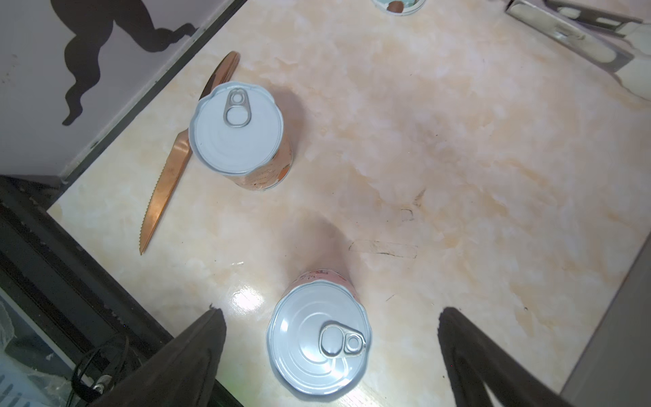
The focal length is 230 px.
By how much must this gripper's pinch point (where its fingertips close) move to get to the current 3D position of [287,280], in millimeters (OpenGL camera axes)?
(-40, -28, -128)

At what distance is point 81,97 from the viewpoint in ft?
0.835

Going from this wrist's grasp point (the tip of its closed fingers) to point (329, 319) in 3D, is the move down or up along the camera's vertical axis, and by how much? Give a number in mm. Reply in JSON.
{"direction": "down", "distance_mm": 33}

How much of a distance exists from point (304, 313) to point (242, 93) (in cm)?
16.7

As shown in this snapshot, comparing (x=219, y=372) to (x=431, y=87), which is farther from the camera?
(x=431, y=87)

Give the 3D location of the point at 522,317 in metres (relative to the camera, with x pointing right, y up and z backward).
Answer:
(0.188, -0.114, -0.222)

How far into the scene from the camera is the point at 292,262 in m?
0.225

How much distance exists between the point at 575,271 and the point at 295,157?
1.001 ft

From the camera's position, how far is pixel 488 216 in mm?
236

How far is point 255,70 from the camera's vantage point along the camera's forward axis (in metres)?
0.256

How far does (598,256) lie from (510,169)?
11.8 cm

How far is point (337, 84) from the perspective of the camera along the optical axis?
0.837ft

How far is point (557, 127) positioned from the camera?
0.254 metres

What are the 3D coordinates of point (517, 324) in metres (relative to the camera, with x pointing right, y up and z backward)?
(0.182, -0.119, -0.221)

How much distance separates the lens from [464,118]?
253mm

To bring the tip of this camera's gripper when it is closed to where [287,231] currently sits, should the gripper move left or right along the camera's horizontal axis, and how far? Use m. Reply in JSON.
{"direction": "left", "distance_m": 0.042}

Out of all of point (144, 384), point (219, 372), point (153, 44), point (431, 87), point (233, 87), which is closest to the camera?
point (144, 384)

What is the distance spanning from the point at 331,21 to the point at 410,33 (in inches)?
3.69

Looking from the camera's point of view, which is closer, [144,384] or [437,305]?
[144,384]

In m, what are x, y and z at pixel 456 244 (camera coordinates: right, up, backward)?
(0.130, -0.049, -0.231)

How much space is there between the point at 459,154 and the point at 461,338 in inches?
8.25

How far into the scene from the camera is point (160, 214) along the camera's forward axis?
0.227 m

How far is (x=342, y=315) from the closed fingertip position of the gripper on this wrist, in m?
0.076

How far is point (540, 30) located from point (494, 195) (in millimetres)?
200

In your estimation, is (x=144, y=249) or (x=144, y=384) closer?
(x=144, y=384)

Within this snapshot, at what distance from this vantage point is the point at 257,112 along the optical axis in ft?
0.604

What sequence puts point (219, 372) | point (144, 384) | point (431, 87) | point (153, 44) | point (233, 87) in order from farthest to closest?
point (153, 44) > point (431, 87) > point (219, 372) > point (233, 87) > point (144, 384)
